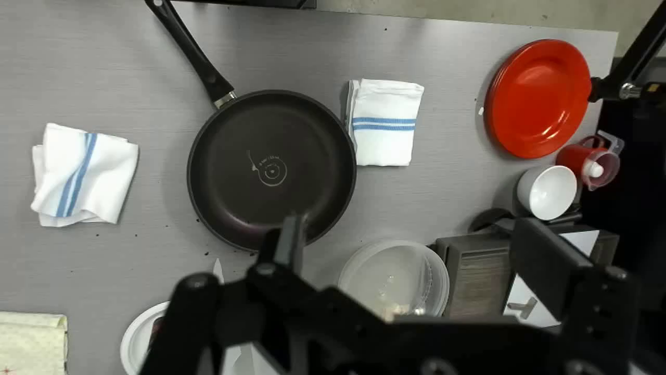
- I'd like the distance from the camera to the point at x=53, y=107. Measure in millimeters. Leave out the unit.
= 619
- Compute the norm of the vector from the dish cloth seen at x=86, y=176 to the point at x=53, y=107. Measure in millimeters. Leave out the unit.
= 127
- Which is closer to the camera if you compare the dish cloth seen at x=86, y=176 and the white bowl seen at x=549, y=193?
= dish cloth
- What distance separates the point at x=313, y=34 from the white bowl seen at x=549, y=193 (millimeters)? Leave out the unit.
= 626
- Is the point at x=197, y=247 set back farther from the camera than the point at x=44, y=194? (yes/no)
= yes
